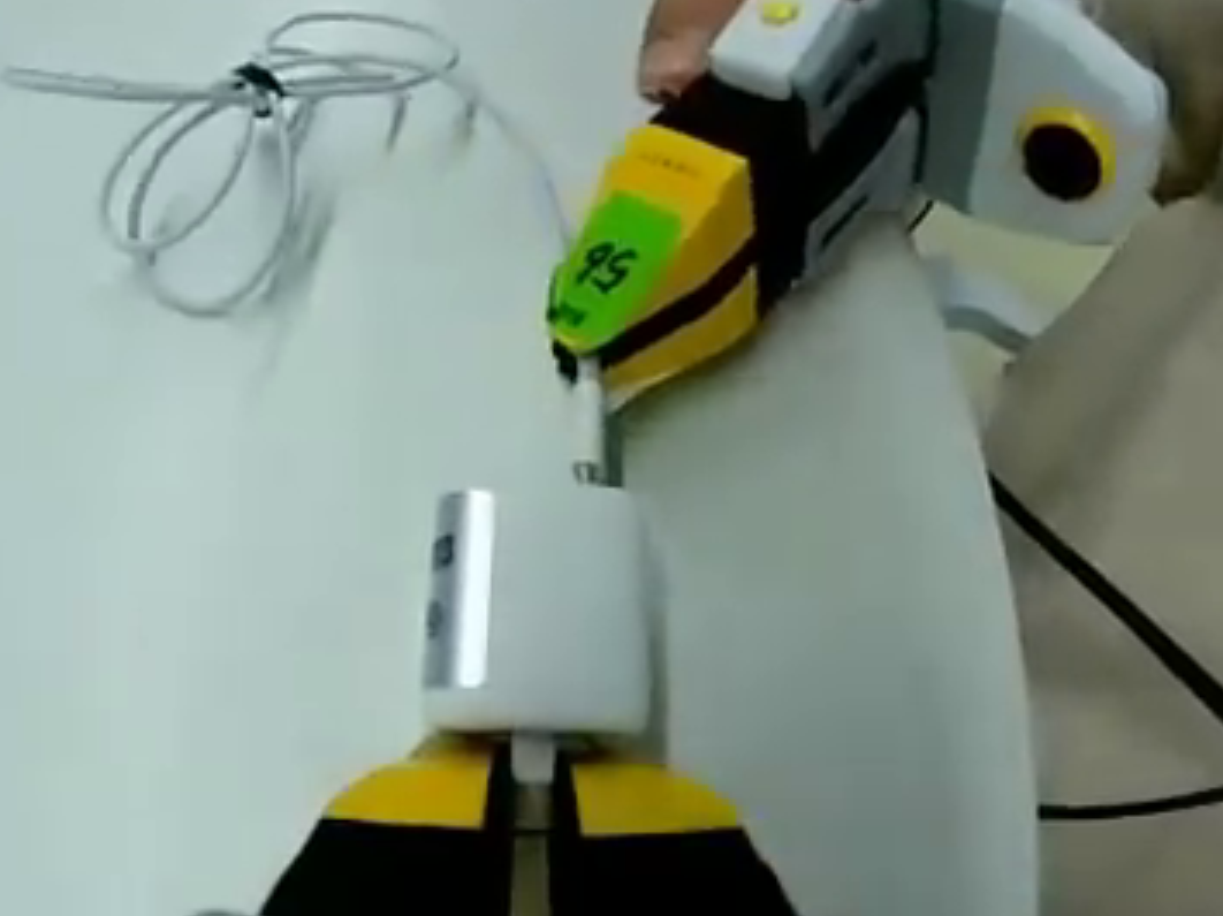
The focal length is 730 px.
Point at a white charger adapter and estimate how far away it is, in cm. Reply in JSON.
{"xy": [537, 603], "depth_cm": 10.5}
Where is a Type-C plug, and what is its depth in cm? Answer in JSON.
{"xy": [589, 458], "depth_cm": 13.8}
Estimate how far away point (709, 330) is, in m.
0.153
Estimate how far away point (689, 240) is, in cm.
13.1
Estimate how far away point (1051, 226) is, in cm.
15.4
